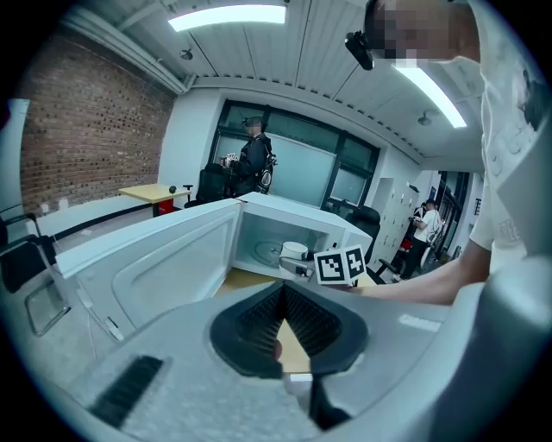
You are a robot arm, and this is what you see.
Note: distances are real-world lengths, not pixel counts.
Input: How far is the point at 386,274 to the point at 331,190?
Output: The straight-line distance between the point at 386,274 and the point at 331,190 is 2.26 m.
Input: When you look at this photo, can you tell me which of the two, the cup or the point at 339,110, is positioned farther away from the camera that took it?
Output: Out of the cup and the point at 339,110, the one further from the camera is the point at 339,110.
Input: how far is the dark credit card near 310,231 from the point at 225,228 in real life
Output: I'd need a view that shows the dark credit card, and this one doesn't.
